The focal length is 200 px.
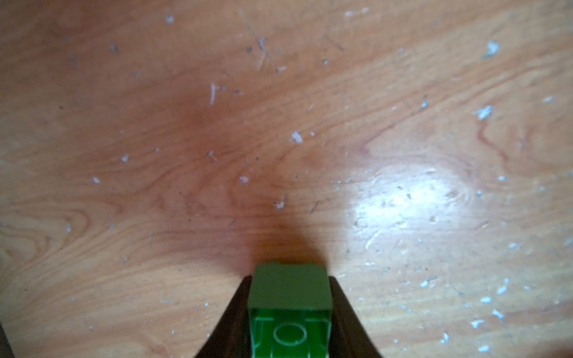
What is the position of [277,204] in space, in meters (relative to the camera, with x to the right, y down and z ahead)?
(-0.005, 0.012, 0.085)

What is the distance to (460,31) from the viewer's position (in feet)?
0.198

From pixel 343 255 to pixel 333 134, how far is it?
5.3cm

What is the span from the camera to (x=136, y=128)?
0.249 ft

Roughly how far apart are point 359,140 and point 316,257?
0.054 metres

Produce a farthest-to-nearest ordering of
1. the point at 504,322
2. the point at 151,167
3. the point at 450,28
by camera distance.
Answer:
the point at 504,322 → the point at 151,167 → the point at 450,28

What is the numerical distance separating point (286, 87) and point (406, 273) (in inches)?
3.74

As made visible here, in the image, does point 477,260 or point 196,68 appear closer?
point 196,68

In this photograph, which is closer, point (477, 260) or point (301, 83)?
point (301, 83)

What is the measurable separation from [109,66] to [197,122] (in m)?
0.033

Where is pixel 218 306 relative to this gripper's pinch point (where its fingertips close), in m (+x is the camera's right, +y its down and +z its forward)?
(-0.039, 0.018, 0.014)

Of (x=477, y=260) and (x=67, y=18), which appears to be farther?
(x=477, y=260)

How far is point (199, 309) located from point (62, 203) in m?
0.081

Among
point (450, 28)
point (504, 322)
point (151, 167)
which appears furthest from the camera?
point (504, 322)

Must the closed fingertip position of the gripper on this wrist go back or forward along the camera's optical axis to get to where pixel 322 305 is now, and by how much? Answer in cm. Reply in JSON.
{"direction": "back", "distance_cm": 2.0}

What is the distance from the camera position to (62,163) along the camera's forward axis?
0.083 metres

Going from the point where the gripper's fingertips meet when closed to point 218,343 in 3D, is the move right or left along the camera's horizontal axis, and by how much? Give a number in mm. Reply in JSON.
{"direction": "left", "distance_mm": 22}

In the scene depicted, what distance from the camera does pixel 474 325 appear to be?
0.106m

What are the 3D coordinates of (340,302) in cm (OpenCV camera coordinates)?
(1.9, 4.6, 7.6)

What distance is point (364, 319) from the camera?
108mm

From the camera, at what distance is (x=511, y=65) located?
0.206ft

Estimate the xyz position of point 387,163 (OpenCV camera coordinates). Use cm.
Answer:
(3.7, -0.4, 7.6)

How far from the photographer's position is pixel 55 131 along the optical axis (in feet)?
0.256

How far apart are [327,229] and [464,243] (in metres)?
0.060

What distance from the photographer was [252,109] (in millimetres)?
71

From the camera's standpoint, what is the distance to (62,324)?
0.122m

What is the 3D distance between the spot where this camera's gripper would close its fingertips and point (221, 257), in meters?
0.035
